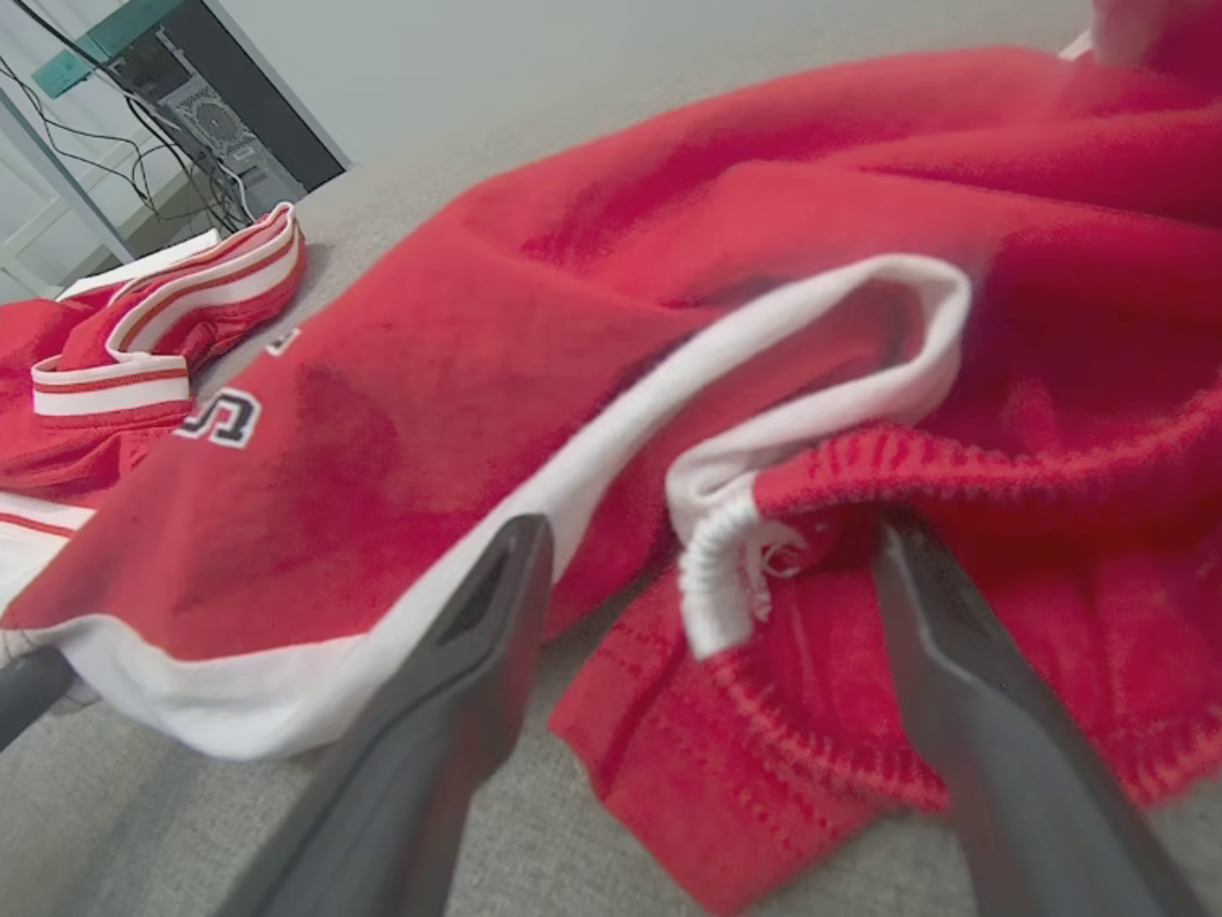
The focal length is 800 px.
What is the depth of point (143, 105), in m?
1.08
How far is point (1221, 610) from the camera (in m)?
0.09
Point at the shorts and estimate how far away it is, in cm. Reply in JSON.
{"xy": [962, 240], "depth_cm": 9.0}
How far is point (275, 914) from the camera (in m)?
0.05
